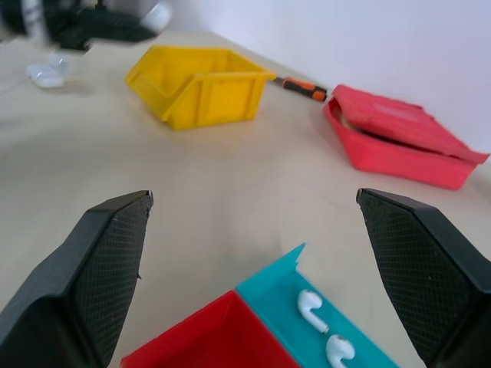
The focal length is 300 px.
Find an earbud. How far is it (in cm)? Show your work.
Location: (309, 300)
Endpoints: (306, 290), (316, 329)
Apparent size = sqrt((316 - 306)^2 + (329 - 290)^2) = 40 px
Actual size: about 2.7 cm
Distance from the camera = focal length * actual size / apparent size = 300 * 2.7 / 40 = 20.2 cm
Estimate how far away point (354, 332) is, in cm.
21.1
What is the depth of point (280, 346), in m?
0.163
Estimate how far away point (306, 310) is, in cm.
21.4
